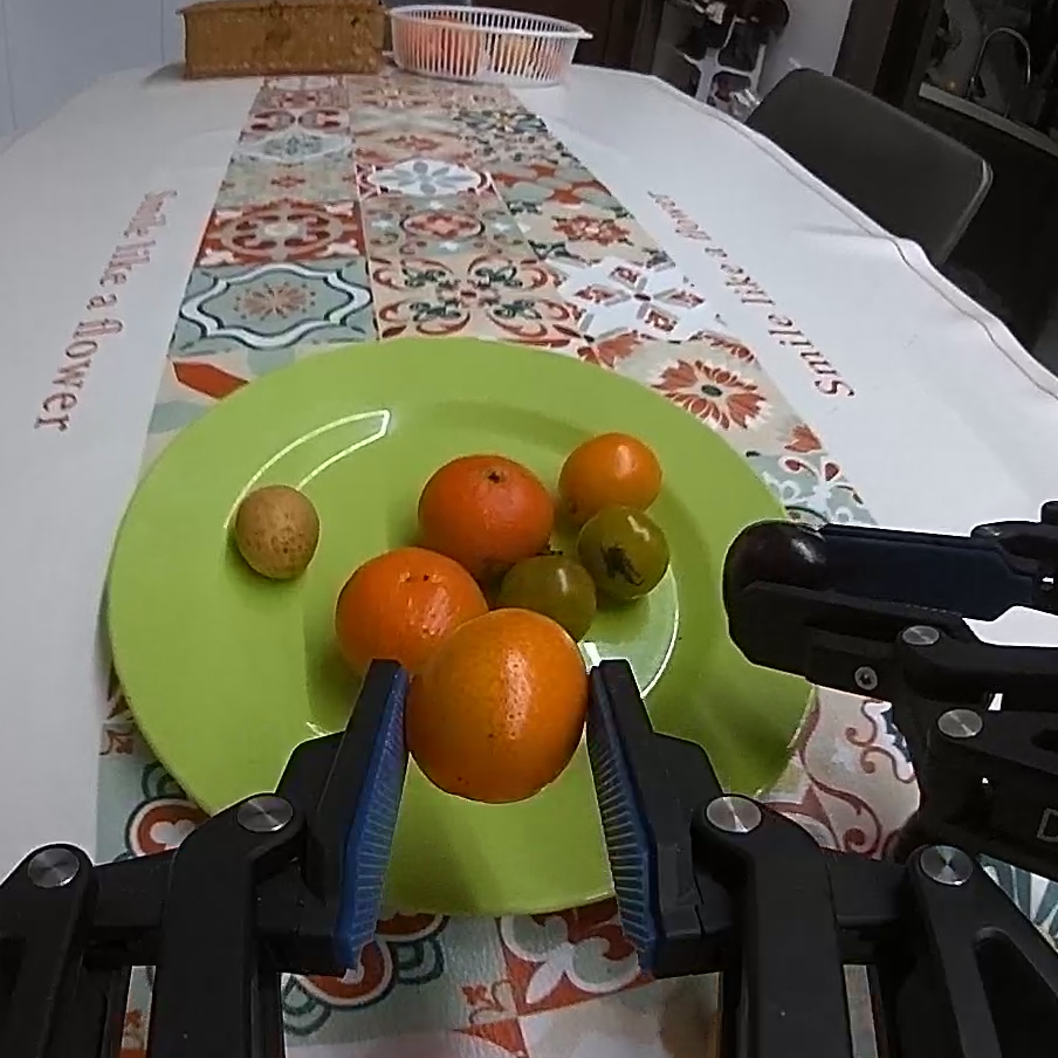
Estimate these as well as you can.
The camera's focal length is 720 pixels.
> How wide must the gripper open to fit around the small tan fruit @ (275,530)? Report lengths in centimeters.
Probably around 2.7 centimeters.
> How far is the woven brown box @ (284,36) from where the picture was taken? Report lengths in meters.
I'd estimate 0.726 meters.
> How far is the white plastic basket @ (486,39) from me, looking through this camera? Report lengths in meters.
Estimated at 0.742 meters.
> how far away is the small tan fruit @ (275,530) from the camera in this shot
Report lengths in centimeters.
It's about 20.3 centimeters away.
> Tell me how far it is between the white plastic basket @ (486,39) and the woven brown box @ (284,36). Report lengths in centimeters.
approx 24.8 centimeters
